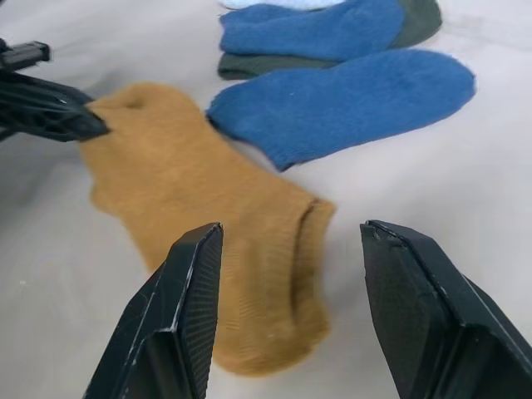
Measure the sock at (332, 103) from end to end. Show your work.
Actual size ≈ 15.9 cm
Edges: (229, 136), (460, 64)
Apparent size = √((460 - 229)² + (136 - 64)²) = 242 px
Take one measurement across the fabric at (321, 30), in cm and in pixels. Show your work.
Actual size ≈ 14.7 cm
Edges: (224, 30), (400, 30)
Apparent size = 400 - 224 = 176 px
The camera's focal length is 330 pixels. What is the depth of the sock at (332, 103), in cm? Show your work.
Depth = focal length × actual size / apparent size = 330 × 15.9 / 242 = 21.7 cm
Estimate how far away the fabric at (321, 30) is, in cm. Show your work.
Depth = focal length × actual size / apparent size = 330 × 14.7 / 176 = 27.6 cm
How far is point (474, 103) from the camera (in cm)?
20.6
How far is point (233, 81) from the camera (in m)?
0.267
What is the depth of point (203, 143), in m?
0.198
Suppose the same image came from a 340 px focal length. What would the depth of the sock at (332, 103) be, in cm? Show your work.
Depth = focal length × actual size / apparent size = 340 × 15.9 / 242 = 22.3 cm
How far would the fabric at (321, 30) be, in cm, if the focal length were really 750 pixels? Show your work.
Depth = focal length × actual size / apparent size = 750 × 14.7 / 176 = 62.6 cm
